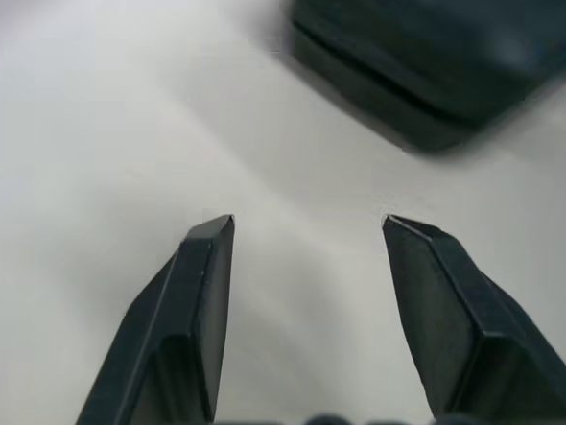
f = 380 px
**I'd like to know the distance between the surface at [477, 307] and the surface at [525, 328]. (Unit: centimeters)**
0.8 cm.

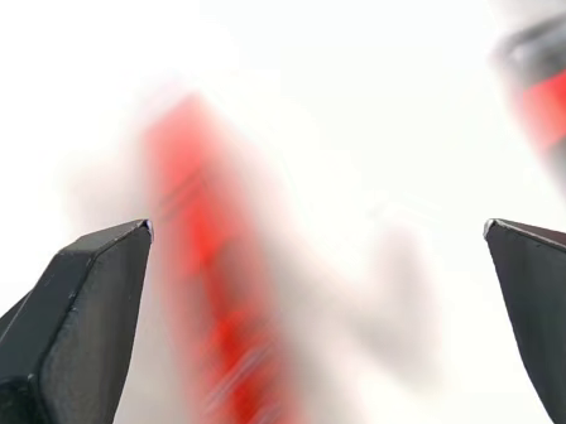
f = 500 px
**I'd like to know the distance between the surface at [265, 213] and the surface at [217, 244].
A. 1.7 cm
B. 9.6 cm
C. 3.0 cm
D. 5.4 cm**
A

